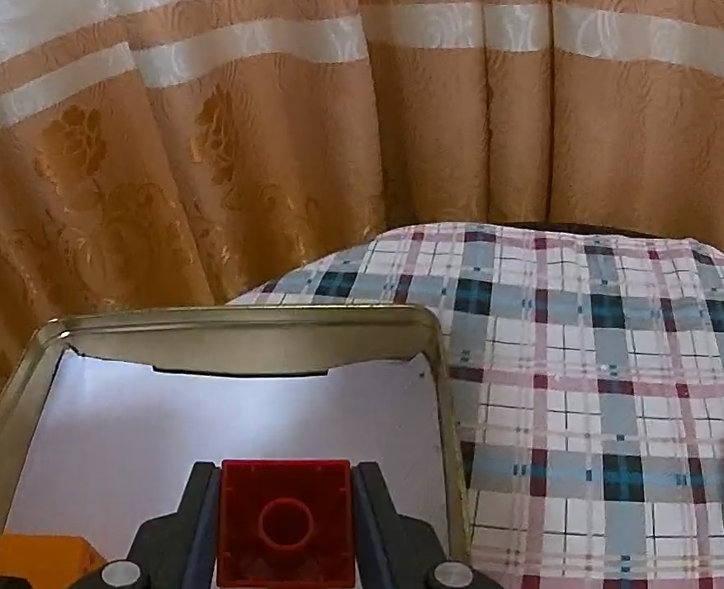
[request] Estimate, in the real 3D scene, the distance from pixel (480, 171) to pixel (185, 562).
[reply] My estimate is 0.365m.
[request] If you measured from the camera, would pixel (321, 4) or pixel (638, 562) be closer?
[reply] Pixel (638, 562).
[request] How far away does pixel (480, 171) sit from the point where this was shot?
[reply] Looks like 0.386m.
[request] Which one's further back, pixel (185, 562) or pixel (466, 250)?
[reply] Farther: pixel (466, 250)
